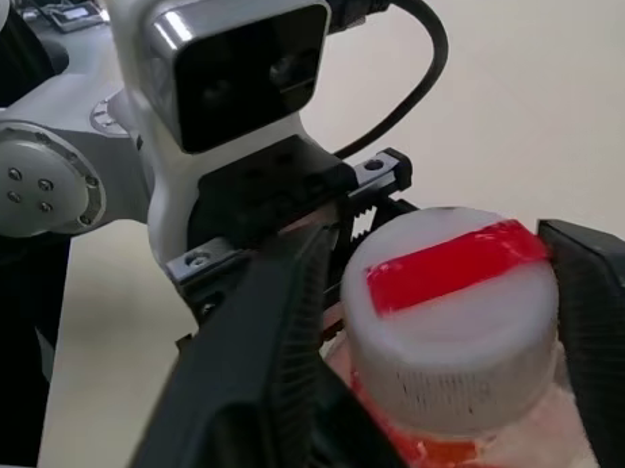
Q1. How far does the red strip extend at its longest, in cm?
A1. It measures roughly 3.2 cm.

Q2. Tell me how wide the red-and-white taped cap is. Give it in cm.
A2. That'd be about 3.6 cm.

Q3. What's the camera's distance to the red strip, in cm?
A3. Maybe 9.6 cm.

